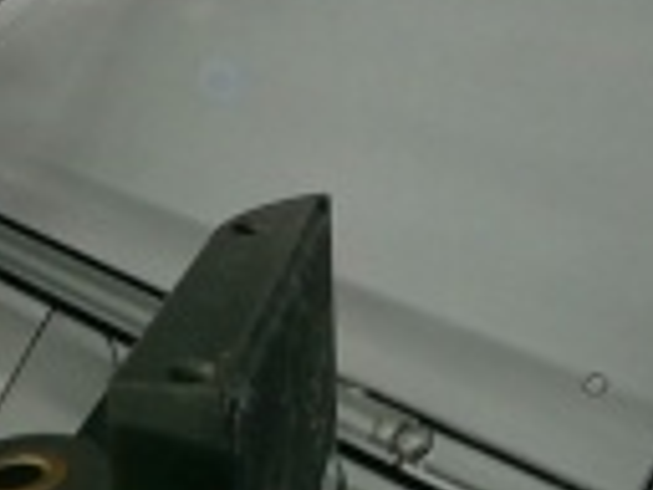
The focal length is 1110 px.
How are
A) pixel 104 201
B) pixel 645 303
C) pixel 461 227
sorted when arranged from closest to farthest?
pixel 645 303 → pixel 461 227 → pixel 104 201

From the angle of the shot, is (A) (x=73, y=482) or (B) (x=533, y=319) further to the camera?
(B) (x=533, y=319)

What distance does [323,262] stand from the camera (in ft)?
0.33

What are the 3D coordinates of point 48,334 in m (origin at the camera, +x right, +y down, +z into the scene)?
(-0.057, 0.018, 0.243)

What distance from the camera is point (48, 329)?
0.799 feet

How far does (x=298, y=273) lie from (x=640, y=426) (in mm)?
95

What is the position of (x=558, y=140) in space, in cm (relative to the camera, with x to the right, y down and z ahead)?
(4.2, -1.9, 19.7)

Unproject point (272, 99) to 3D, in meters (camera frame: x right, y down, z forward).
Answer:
(-0.011, -0.031, 0.238)

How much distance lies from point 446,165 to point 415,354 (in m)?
0.04

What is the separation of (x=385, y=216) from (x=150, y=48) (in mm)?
86

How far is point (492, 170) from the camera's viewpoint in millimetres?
202

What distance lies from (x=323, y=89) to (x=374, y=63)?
12 mm

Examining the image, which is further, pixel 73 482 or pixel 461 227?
pixel 461 227

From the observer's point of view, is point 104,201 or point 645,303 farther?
point 104,201

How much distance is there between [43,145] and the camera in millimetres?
271

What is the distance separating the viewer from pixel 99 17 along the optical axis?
0.916 ft

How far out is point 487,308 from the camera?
19.1 centimetres

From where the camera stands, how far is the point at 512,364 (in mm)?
184

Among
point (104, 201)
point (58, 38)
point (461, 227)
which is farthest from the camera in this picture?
point (58, 38)

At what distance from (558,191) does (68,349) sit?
0.354 feet

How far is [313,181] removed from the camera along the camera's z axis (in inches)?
8.76

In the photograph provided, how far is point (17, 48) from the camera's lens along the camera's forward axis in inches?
11.46

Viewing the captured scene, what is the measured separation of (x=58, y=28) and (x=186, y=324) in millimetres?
220
